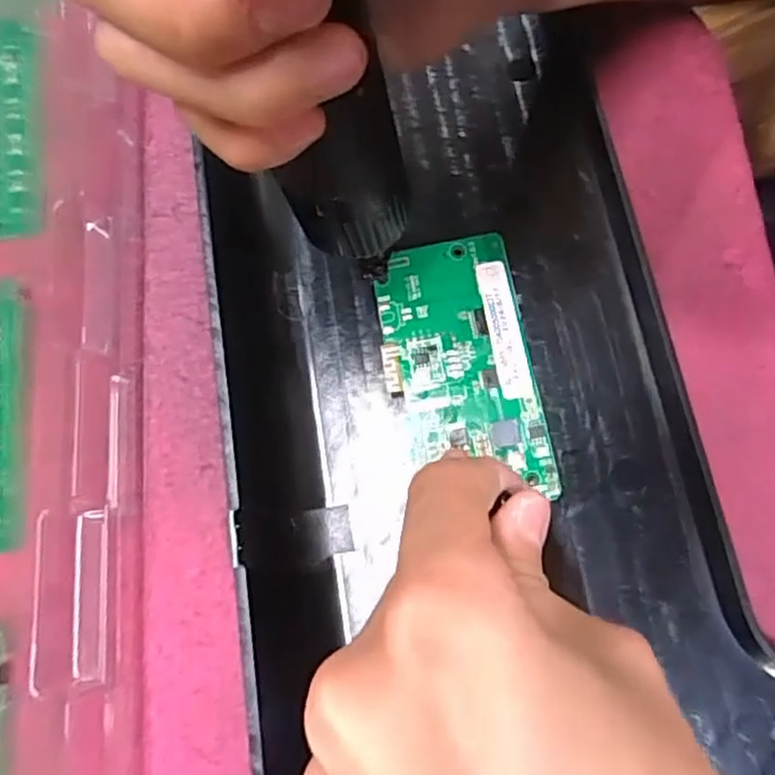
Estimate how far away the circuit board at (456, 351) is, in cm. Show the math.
Edge pixels: (489, 234), (553, 501)
Real size ≈ 9.4 cm
Size in the image = √((553 - 489)² + (501 - 234)²) = 275 px
Focal length ≈ 690 px
Distance from the camera = focal length × real size / size in the image = 690 × 9.4 / 275 = 23.6 cm
